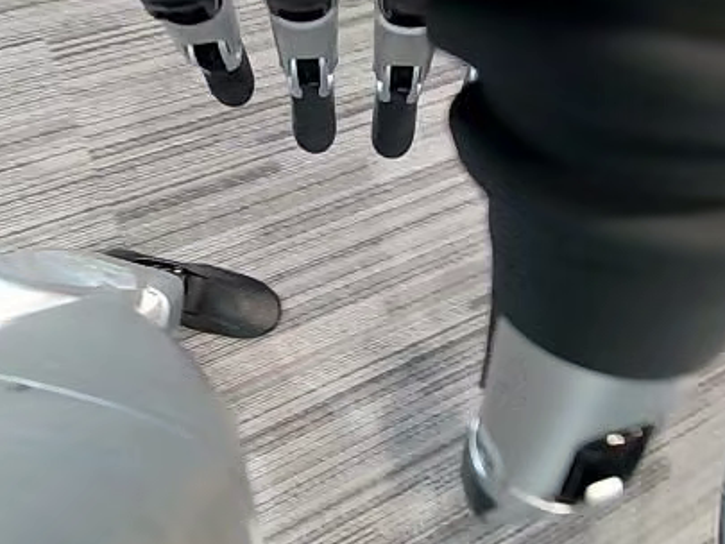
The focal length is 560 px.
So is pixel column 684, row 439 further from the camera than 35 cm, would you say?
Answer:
yep
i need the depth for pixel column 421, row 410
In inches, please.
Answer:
23
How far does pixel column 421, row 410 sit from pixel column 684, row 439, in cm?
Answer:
33
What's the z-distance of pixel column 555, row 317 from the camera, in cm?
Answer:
8
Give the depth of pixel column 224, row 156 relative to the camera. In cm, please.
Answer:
55
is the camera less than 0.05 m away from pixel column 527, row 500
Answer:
nope
